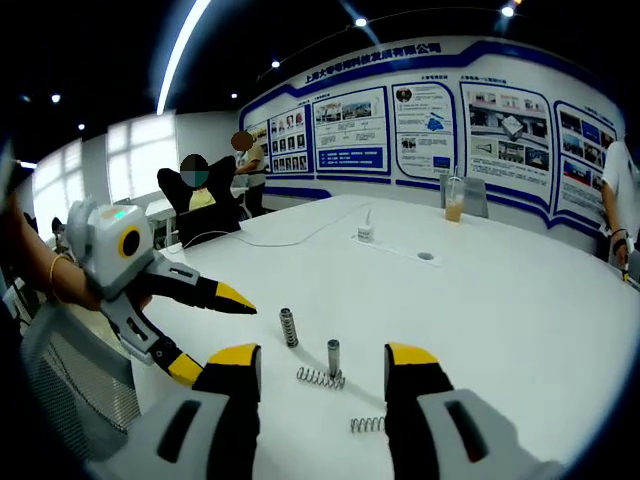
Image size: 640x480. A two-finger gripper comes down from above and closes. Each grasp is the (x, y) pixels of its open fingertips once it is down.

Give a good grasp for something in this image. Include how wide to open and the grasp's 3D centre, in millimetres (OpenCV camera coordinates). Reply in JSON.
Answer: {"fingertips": [[273, 331], [305, 328]], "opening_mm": 41, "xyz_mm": [-42, 102, 243]}

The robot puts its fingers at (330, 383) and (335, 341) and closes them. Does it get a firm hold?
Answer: Yes

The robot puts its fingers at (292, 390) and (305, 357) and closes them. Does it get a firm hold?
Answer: No

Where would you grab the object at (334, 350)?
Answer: [[320, 355], [350, 366]]

